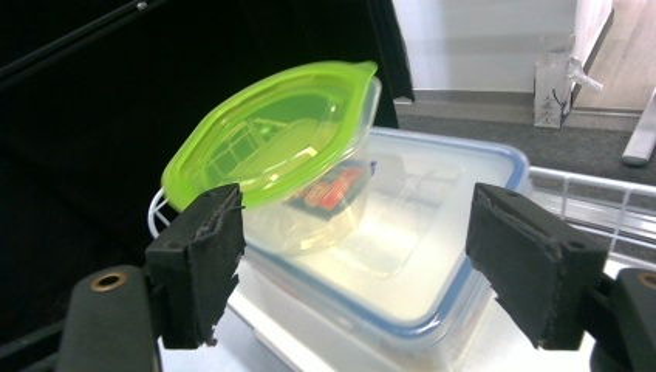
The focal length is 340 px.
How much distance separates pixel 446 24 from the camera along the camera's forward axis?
1.560 meters

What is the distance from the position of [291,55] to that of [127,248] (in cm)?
100.1

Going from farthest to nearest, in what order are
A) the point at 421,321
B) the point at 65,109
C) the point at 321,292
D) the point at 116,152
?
the point at 116,152
the point at 65,109
the point at 321,292
the point at 421,321

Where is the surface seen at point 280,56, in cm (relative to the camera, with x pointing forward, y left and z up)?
(141.1, 19.6, 54.1)

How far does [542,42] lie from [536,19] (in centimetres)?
9.6

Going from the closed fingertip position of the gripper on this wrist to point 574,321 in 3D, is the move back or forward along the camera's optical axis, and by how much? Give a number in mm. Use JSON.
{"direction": "back", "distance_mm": 44}

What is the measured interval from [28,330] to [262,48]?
123.8 centimetres

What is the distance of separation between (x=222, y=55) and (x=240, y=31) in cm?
11.6

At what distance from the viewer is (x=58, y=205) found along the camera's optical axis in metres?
1.036

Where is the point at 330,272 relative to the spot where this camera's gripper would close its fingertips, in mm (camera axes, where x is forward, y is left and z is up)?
(62, 7, -38)

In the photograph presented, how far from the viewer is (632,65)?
1.447 meters

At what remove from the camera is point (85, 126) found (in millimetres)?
1009

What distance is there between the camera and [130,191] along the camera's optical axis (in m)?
1.152

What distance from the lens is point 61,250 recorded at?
105.9cm

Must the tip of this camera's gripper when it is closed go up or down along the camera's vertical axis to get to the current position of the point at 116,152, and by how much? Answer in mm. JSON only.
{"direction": "up", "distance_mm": 114}

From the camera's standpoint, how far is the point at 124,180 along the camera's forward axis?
1129mm

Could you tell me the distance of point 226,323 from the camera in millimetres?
504

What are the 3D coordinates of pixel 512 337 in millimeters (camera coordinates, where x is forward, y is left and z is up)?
(339, -188, -154)

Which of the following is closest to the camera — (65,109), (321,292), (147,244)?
(321,292)

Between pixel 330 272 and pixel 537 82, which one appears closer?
pixel 330 272

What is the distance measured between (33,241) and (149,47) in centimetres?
68.4

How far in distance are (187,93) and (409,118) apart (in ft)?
3.757

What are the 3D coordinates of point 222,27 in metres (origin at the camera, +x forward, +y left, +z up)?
(1.199, 0.377, 0.567)

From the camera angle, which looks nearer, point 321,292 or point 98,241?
point 321,292

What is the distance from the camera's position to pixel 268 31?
52.45 inches

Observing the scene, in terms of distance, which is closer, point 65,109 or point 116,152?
point 65,109

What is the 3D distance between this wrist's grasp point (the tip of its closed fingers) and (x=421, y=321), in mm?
66
